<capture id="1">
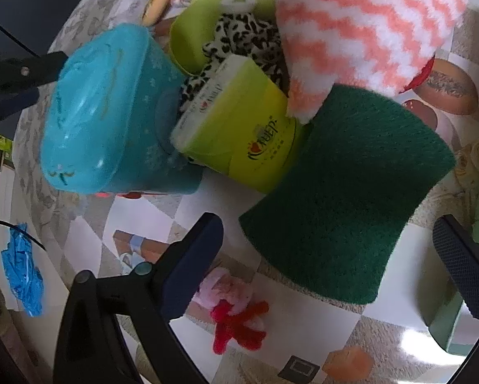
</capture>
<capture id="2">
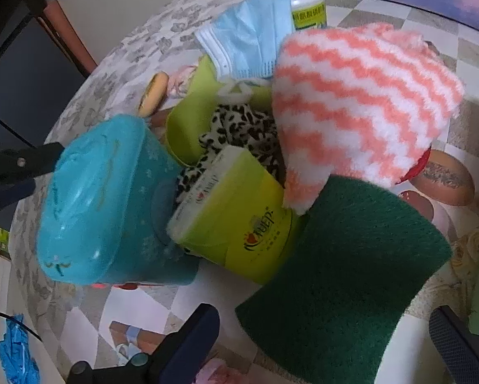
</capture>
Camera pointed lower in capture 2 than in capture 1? no
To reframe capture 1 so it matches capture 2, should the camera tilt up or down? up
